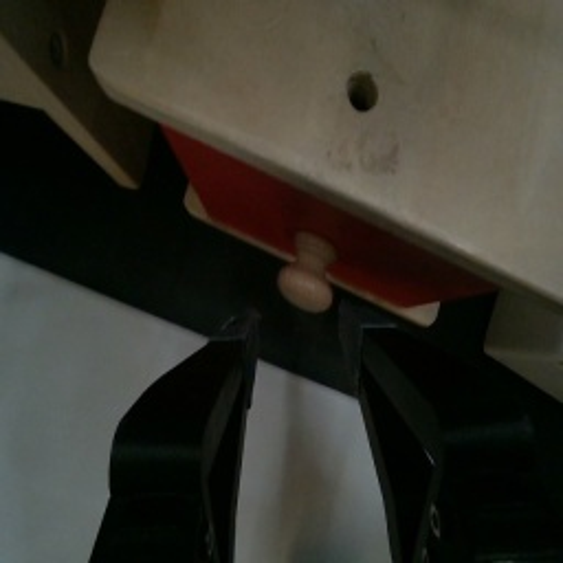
Measure the tan wooden box at (330, 100) to the drawer handle at (306, 271), straight line. Give it in centimetres. No need to be exact. Tell me briefly.
Estimated: 6cm.

Is the distance from the camera to the tan wooden box at (330, 100) greater than the distance to point (78, 491)? Return a boolean.
false

If I'm looking through this camera, how far away is the drawer handle at (306, 271) (centimetres)? No need to be exact. Tell me briefly.
That's 14cm.

Give me the range from the camera to point (368, 322). Give it in centimetres. No need to be exact. Tell me briefly.
Its depth is about 12cm.

If you stretched a string from point (368, 322) straight to point (25, 227), how long would it be (centimetres)? No need to be exact. Tell me briefly.
I'd say 20cm.

Determine whether point (25, 227) is positioned at a distance of less than 8cm from the camera. Return a boolean.
false

how far point (78, 491) from point (161, 271)
Give it in centimetres. No need to be exact. Tell me briefly.
It's about 10cm.

Would you say point (509, 315) sits under 37cm away from the camera? Return a boolean.
true

